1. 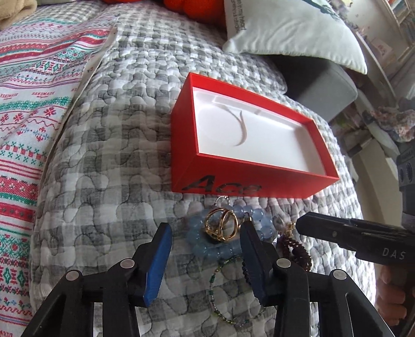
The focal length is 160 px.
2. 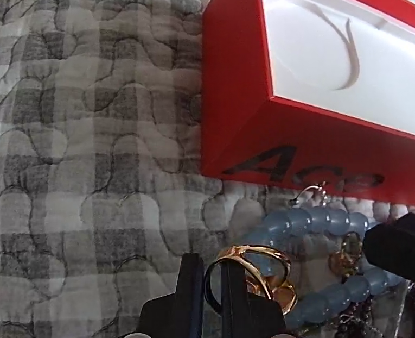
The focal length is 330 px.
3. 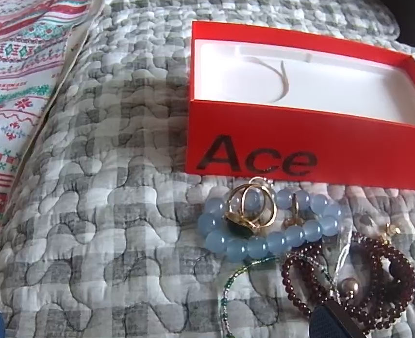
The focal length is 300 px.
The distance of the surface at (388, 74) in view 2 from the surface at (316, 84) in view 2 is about two inches.
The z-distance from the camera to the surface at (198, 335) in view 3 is six inches.
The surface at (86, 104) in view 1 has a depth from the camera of seven inches.
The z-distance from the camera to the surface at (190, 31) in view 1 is fifteen inches.
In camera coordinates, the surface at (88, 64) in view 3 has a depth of twelve inches.
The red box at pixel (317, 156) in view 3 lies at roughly eight inches from the camera.
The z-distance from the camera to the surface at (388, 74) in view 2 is seven inches.
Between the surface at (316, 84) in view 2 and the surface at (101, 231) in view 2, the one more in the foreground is the surface at (101, 231) in view 2.
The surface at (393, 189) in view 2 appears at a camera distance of seven inches.
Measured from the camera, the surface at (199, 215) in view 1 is six inches away.
